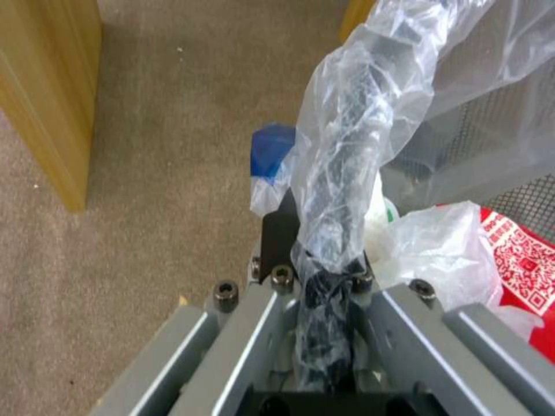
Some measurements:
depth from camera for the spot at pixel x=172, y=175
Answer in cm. ~58.4 centimeters
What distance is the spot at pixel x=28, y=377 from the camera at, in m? ~0.405 meters
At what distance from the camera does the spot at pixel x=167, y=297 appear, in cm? ~49.2 centimeters
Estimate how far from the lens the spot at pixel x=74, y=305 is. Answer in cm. ~45.3 centimeters
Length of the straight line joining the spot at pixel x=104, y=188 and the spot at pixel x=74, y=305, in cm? ~17.0 centimeters
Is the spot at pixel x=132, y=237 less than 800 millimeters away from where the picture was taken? yes
